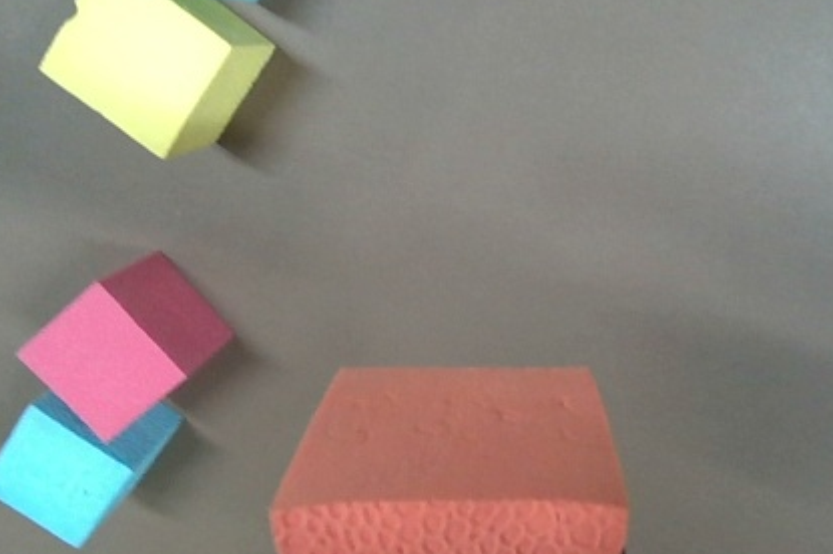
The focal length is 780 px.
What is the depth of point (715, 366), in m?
0.42
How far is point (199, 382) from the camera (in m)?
0.43
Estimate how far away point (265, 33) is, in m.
0.37
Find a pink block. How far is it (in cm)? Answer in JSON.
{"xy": [141, 330], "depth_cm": 36.2}
